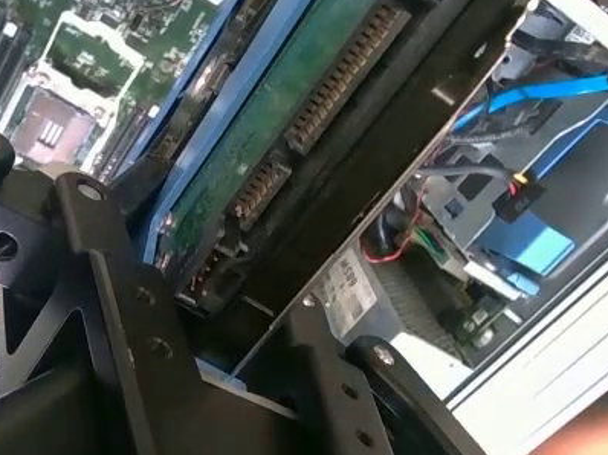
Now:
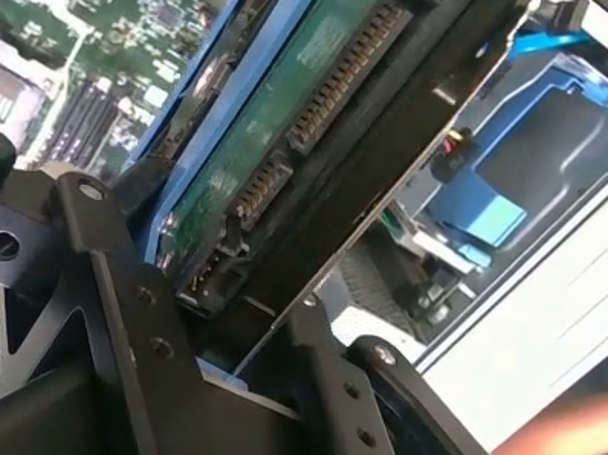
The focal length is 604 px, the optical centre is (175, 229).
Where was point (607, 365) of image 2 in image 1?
out of view
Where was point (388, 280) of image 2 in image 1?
[431, 303]
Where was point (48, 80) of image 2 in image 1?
[99, 108]
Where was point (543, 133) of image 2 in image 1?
[585, 164]
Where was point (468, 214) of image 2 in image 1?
[517, 245]
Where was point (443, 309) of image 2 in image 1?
[488, 333]
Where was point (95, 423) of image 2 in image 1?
on the gripper
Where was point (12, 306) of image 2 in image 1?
on the gripper
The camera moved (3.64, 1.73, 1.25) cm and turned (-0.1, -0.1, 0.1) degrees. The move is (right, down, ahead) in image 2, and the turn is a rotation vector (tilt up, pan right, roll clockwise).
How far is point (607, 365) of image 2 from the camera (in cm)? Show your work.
Match in image 1: out of view, so can't triangulate
Depth ≈ 81.2 cm
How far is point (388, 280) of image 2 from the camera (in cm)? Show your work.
Match in image 1: (431, 303)
Lens distortion: small
With the camera's turn undone = (431, 303) rotated by (0.1, 0.1, -0.1) degrees = (432, 302)
Parallax in x = 432 - 388 = 44 px
Pixels from centre = 432 - 175 = 257 px
Depth = (focal length * move right - pixels from centre * move ahead) / parallax = (604 * 3.64 - 257 * 1.25) / 44 = (2198.56 - 321.25) / 44 = 1877.31 / 44 = 42.7 cm
